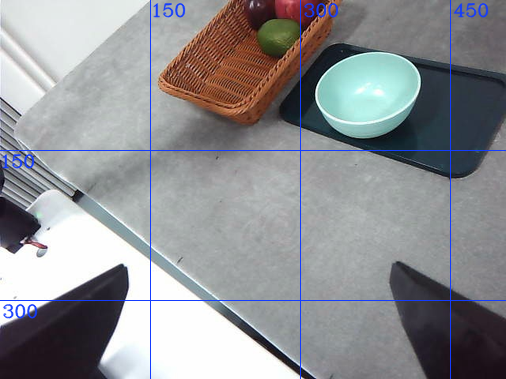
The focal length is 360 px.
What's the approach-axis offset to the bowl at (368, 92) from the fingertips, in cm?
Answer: 39.0
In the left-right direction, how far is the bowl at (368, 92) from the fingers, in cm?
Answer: 14.6 to the right
